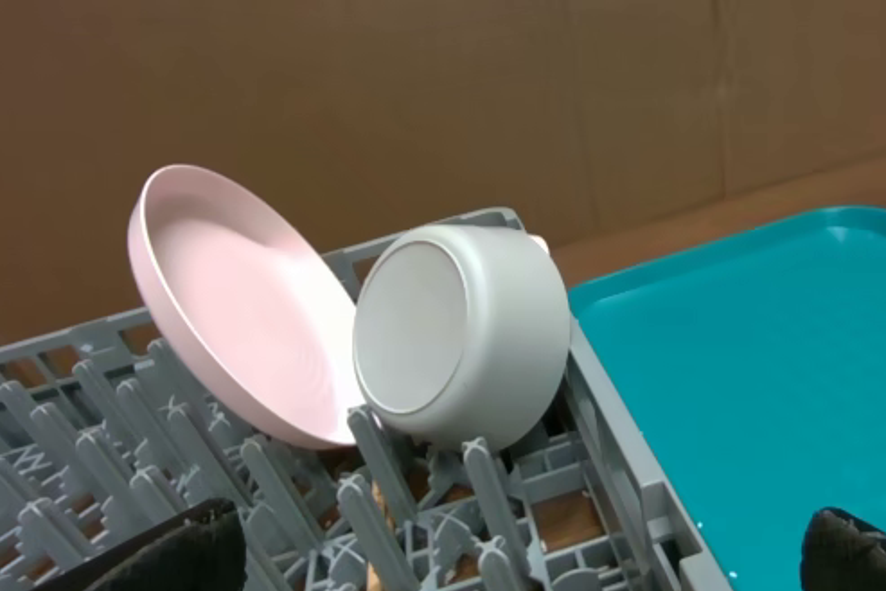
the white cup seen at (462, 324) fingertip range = 156 mm
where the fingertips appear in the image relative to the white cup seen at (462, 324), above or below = Below
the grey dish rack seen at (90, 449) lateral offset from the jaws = Left: 236 mm
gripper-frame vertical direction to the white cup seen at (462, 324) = Down
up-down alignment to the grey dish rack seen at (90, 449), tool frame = Down: 127 mm
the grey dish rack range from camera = 314 mm
